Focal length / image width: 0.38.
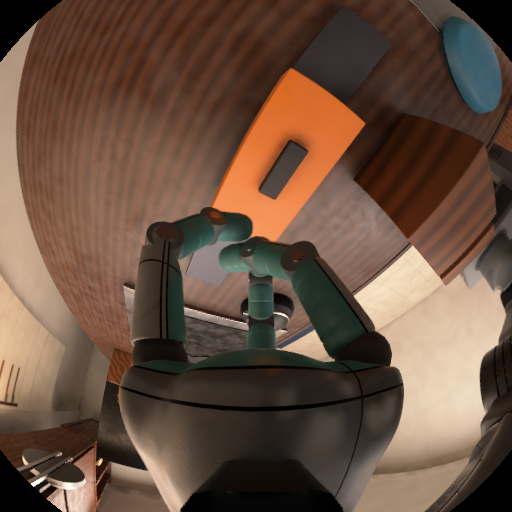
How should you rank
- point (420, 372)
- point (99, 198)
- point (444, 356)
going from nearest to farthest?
point (99, 198) < point (444, 356) < point (420, 372)

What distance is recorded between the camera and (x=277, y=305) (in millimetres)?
420

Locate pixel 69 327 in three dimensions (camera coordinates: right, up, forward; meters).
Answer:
(-2.185, -0.838, 1.397)

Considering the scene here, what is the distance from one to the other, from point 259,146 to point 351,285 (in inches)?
15.42

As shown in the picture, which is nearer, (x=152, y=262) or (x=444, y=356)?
(x=152, y=262)

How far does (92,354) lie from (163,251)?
3.797m

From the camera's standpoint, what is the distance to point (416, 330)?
232.9cm

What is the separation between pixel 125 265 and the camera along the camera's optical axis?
364 millimetres

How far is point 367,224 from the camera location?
302 mm

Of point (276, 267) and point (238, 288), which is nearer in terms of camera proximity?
point (276, 267)

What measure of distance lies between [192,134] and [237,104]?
6.7 cm

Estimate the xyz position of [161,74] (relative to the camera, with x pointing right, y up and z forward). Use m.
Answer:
(-0.113, 0.217, 0.138)

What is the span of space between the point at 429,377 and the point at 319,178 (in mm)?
3676

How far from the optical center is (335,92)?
0.150 meters

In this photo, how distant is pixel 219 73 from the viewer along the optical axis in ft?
0.486

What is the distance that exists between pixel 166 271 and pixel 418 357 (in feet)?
12.392

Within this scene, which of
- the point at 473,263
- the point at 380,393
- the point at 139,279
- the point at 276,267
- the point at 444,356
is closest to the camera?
the point at 380,393

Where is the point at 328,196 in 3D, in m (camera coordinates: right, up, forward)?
(0.109, 0.089, 0.267)

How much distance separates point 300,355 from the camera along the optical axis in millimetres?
35

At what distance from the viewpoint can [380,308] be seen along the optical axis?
8.006ft

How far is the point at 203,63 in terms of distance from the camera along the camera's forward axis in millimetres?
137

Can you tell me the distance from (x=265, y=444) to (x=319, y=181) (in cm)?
20.3

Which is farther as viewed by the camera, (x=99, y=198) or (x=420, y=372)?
(x=420, y=372)
